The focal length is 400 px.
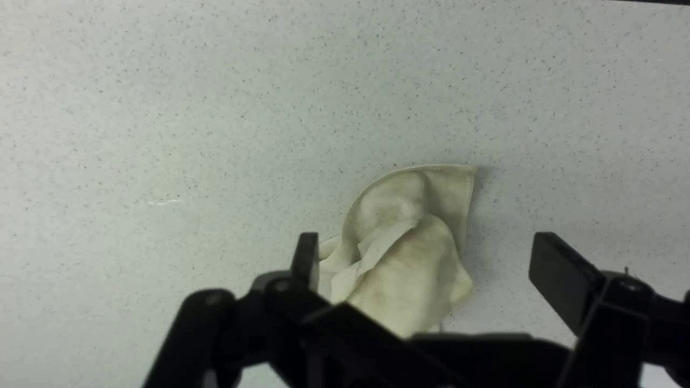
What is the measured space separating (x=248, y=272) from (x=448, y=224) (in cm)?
20.7

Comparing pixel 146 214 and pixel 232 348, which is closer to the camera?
pixel 232 348

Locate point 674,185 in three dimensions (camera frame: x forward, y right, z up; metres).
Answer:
(0.359, 0.297, 0.008)

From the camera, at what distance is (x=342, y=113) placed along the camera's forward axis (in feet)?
1.121

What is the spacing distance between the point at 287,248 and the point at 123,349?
24.3 cm

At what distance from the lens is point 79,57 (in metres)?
0.330

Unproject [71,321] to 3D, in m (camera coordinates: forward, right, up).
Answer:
(0.444, -0.308, -0.142)

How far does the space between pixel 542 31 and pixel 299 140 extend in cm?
21.5

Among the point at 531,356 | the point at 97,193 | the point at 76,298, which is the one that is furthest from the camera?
the point at 76,298

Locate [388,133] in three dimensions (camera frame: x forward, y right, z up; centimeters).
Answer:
(34.7, 3.7, 5.4)

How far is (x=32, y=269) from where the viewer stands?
416 millimetres

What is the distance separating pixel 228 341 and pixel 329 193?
0.271 m

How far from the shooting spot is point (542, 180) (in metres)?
0.359

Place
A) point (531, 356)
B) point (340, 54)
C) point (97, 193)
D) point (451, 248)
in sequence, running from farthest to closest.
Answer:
point (97, 193) > point (451, 248) > point (340, 54) > point (531, 356)

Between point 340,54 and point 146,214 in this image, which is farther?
point 146,214

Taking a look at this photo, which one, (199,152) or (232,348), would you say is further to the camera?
(199,152)

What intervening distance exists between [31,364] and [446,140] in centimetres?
53.9

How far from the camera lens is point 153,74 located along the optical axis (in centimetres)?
33.3

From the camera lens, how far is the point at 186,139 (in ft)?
1.165

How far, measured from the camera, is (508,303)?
1.352ft

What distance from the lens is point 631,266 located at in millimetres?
392

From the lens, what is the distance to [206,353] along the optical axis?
88mm

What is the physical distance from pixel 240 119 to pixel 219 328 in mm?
276
